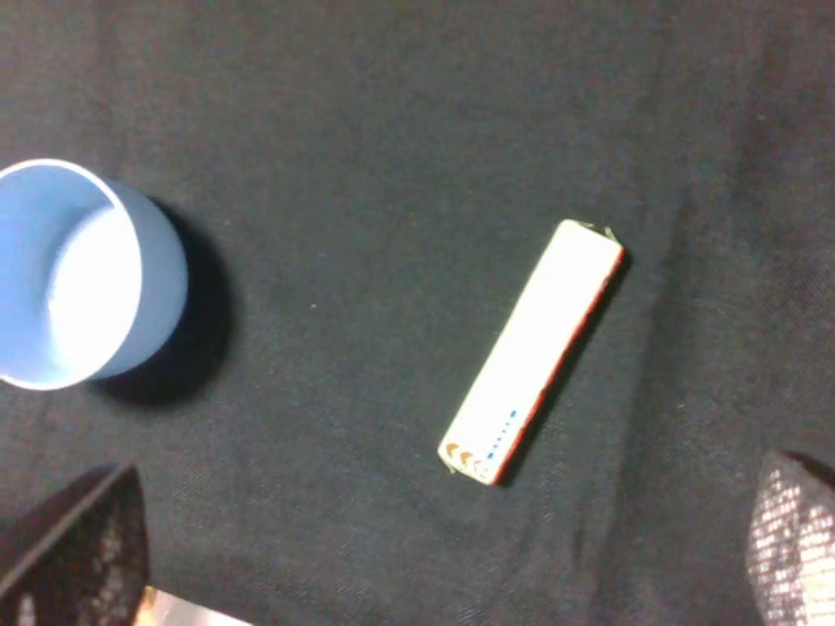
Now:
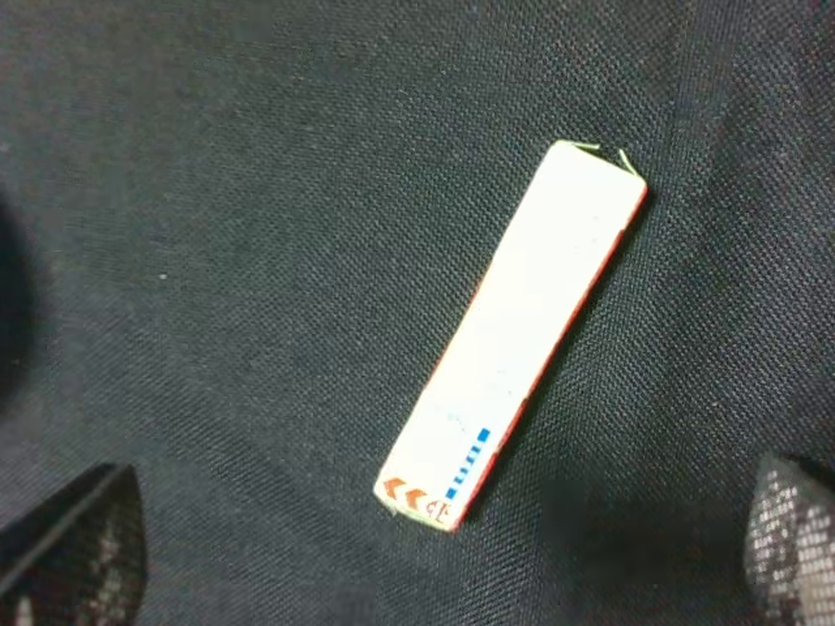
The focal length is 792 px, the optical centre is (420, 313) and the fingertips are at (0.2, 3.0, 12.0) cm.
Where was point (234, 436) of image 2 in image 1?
[349, 416]
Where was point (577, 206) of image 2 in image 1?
[576, 260]
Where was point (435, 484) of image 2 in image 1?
[479, 448]
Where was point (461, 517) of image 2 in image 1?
[497, 474]
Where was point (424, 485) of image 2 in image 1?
[472, 449]
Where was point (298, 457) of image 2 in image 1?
[390, 432]
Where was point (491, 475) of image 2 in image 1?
[520, 446]
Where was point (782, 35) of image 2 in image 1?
[711, 160]
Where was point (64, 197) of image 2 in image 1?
[258, 254]
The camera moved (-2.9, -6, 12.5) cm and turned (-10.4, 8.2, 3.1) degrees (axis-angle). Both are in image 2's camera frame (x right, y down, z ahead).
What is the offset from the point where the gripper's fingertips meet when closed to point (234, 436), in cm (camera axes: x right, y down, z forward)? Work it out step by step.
Same point in image 1: (349, 416)
Lens distortion: small
Corrected for the turn = (349, 416) rotated by (10.4, -8.2, -3.1) degrees = (235, 279)
Disparity in y = 279 - 436 = -157 px
Pixels from centre = 279 - 313 = -34 px
Depth = (focal length * move down - pixels from centre * move ahead) / disparity = (792 * (-6) - (-34) * 12.5) / (-157) = (-4752 - (-425)) / (-157) = -4327 / (-157) = 27.6 cm
Right of the camera = (x - centre x) * depth / focal length = (234 - 420) * 27.6 / 792 = -6.5 cm
Down from the camera = (y - centre y) * depth / focal length = (436 - 313) * 27.6 / 792 = 4.3 cm
From the fingertips = (right, down, depth) - fingertips = (-6.5, 4.3, 27.6) - (0.2, 3.0, 12.0) = (-6.7, 1.3, 15.6) cm
Would the fingertips close on that exact spot? no
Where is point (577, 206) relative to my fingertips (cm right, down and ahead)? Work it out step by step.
Same point in image 1: (576, 260)
Lens distortion: small
Corrected for the turn = (576, 260) rotated by (10.4, -8.2, -3.1) degrees = (456, 109)
Disparity in x = 456 - 577 = -121 px
Pixels from centre = 456 - 420 = 36 px
Depth = (focal length * move right - pixels from centre * move ahead) / disparity = (792 * (-2.9) - 36 * 12.5) / (-121) = (-2296.8 - 450) / (-121) = -2746.8 / (-121) = 22.7 cm
Right of the camera = (x - centre x) * depth / focal length = (577 - 420) * 22.7 / 792 = 4.5 cm
Down from the camera = (y - centre y) * depth / focal length = (206 - 313) * 22.7 / 792 = -3.1 cm
From the fingertips = (right, down, depth) - fingertips = (4.5, -3.1, 22.7) - (0.2, 3.0, 12.0) = (4.3, -6.1, 10.7) cm
Would the fingertips close on that exact spot? no
